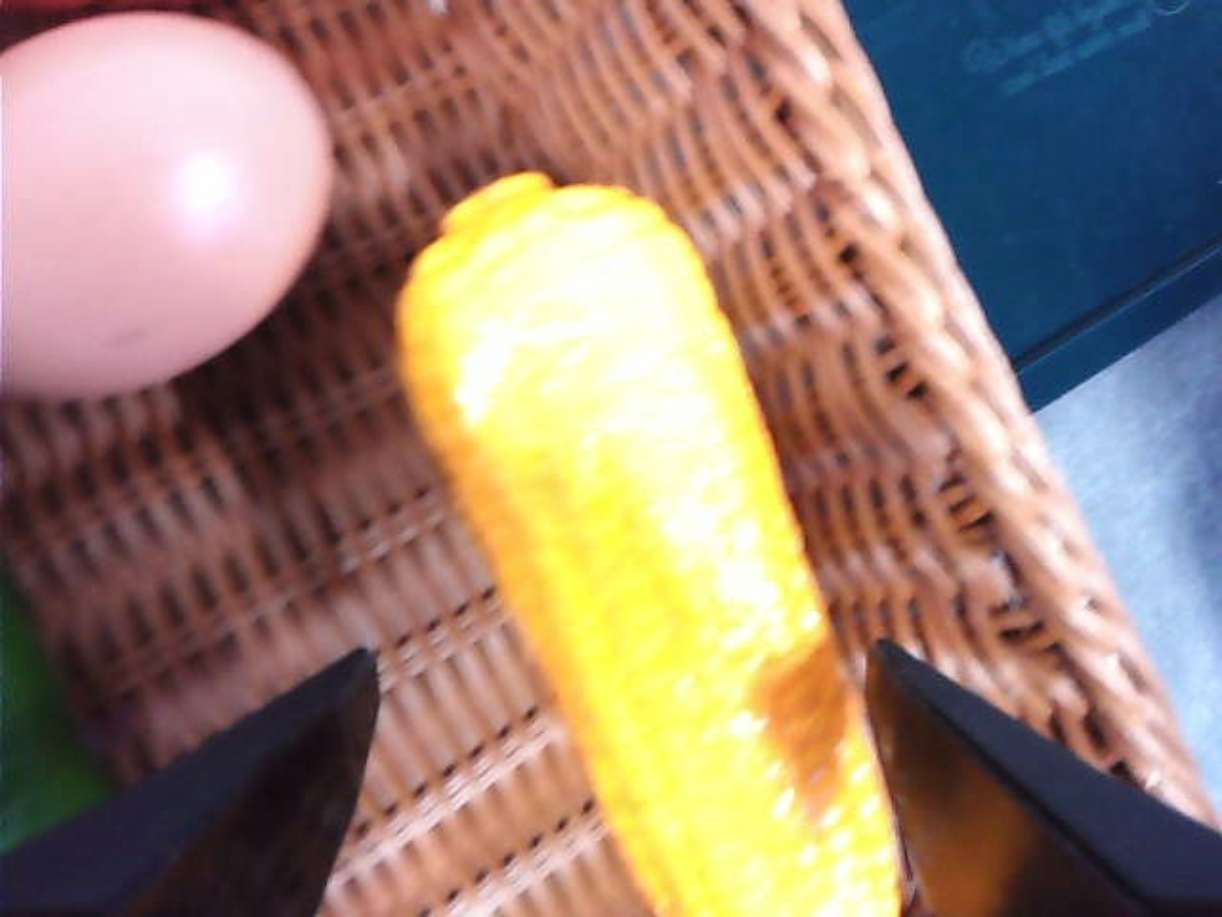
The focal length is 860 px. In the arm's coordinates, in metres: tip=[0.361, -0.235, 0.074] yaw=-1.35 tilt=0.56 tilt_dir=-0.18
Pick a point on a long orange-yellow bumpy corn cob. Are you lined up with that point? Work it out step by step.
Long orange-yellow bumpy corn cob: at (640, 595)
Spot straight below the gripper: (632, 668)
Offset right in the image ≈ -0.001 m
Offset up in the image ≈ 0.010 m
Image right, in the arm's axes = (cos(yaw), sin(yaw)) = (cos(-1.35), sin(-1.35)) = (0.219, -0.976)
Image up, in the arm's axes = (-sin(yaw), cos(yaw)) = (0.976, 0.219)
Move = offset right × image right + offset up × image up = -0.001 × (0.219, -0.976) + 0.010 × (0.976, 0.219) = (0.010, 0.003) m
Target = tip + move = (0.361, -0.235) + (0.010, 0.003) = (0.371, -0.232) m
Distance to move = √(0.010² + 0.003²) = 0.010 m
Lined up (within 0.02 m)? 0.010 < 0.02, so yes
